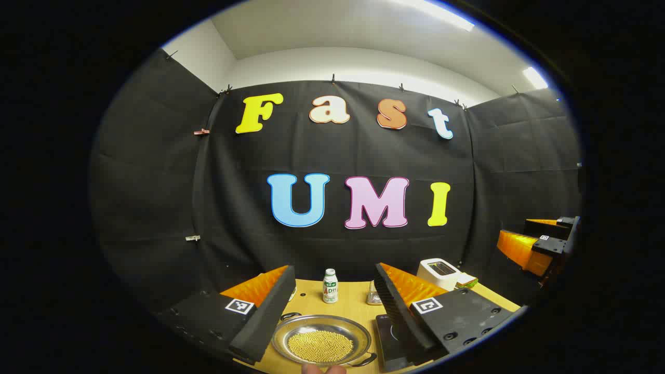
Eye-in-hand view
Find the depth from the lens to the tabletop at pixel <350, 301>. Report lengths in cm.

approx. 56.0 cm

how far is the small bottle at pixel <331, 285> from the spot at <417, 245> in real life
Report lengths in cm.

approx. 57.9 cm

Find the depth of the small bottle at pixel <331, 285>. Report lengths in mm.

approx. 545 mm

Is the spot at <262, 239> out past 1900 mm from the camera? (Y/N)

N

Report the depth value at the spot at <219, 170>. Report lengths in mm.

approx. 825 mm

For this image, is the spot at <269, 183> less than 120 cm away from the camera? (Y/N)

Y

